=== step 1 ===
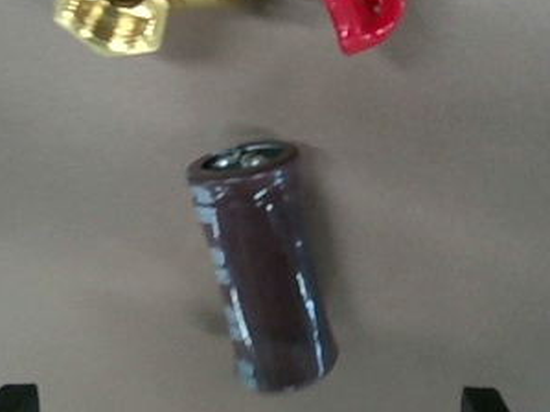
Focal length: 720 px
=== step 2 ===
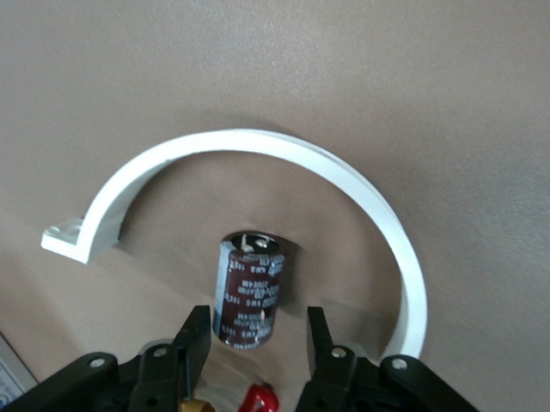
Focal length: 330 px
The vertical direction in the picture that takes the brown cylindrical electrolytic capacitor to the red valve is down.
